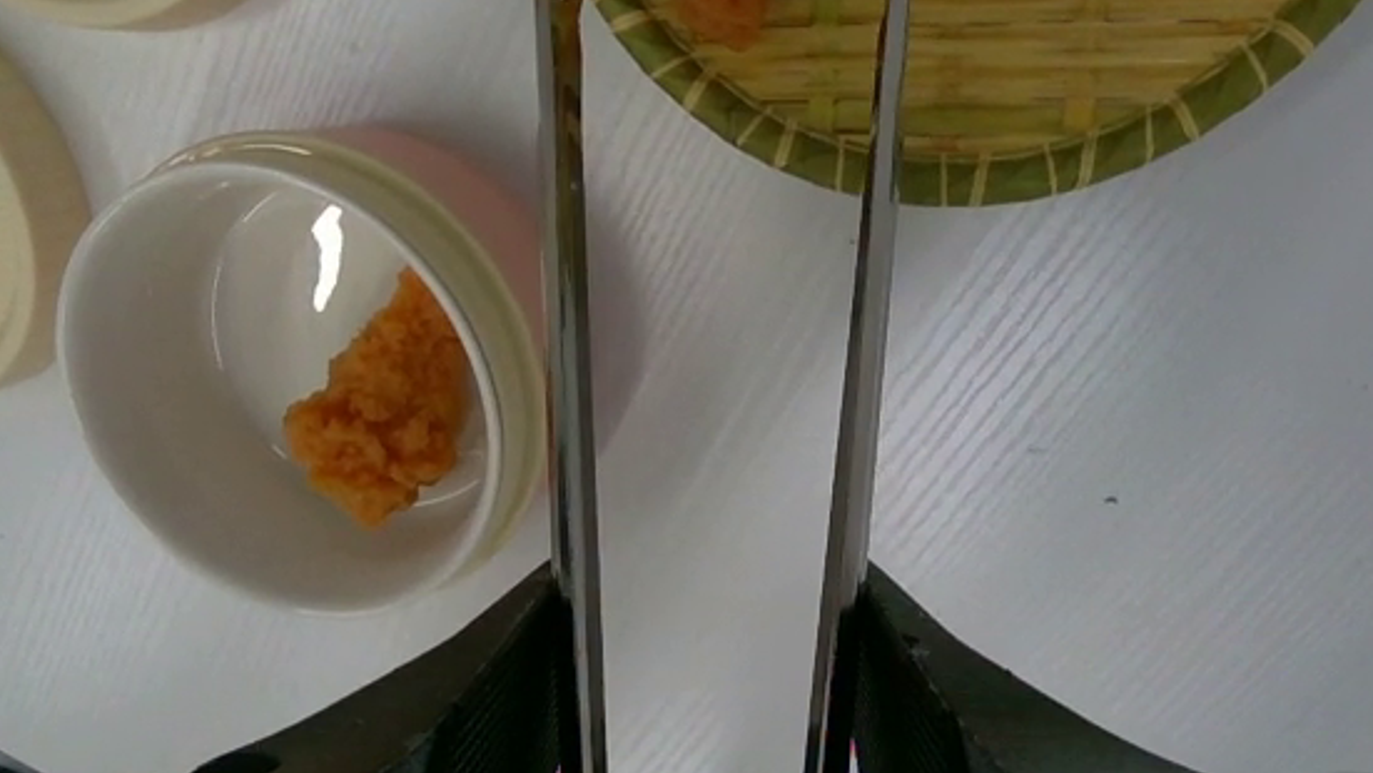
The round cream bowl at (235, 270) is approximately 4.4 in in width.
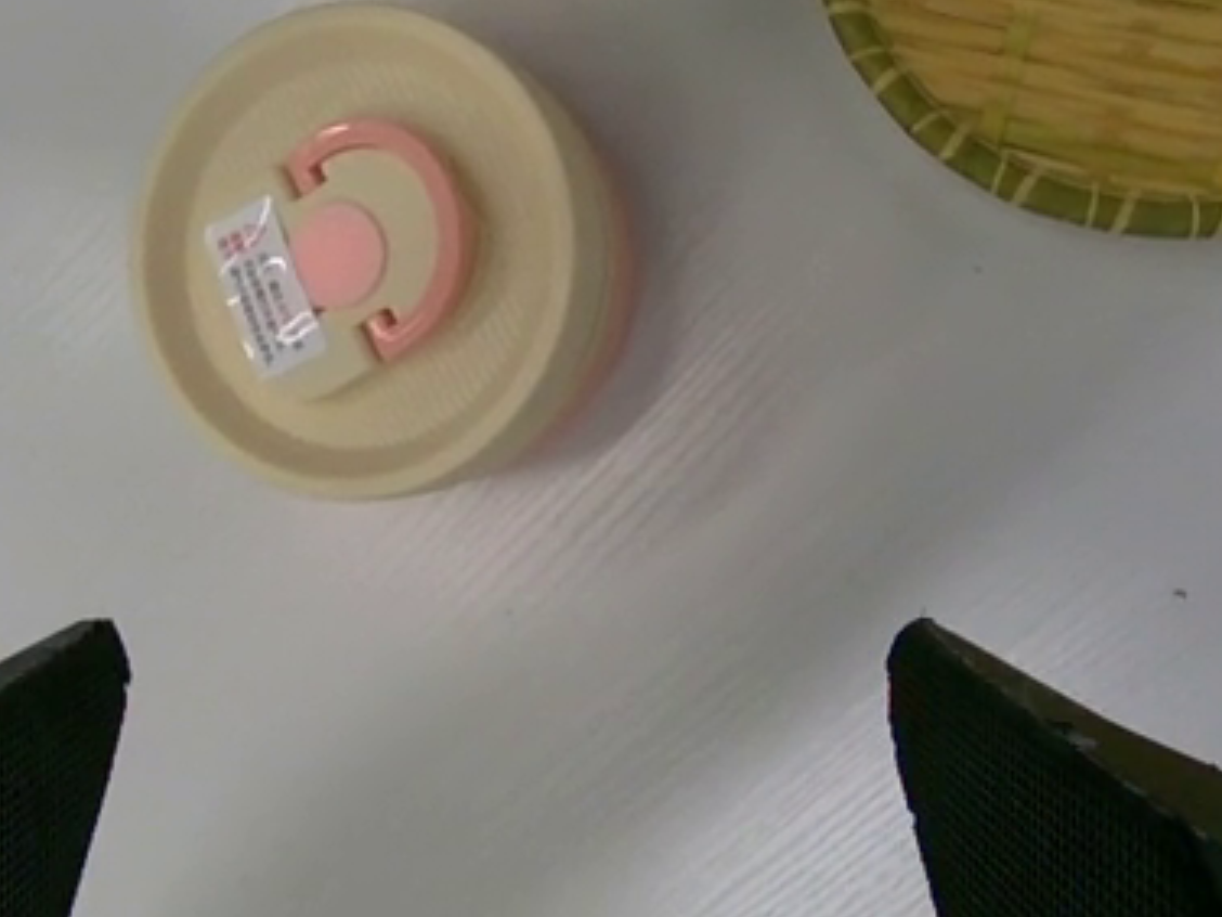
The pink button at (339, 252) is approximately 0.9 in in width.
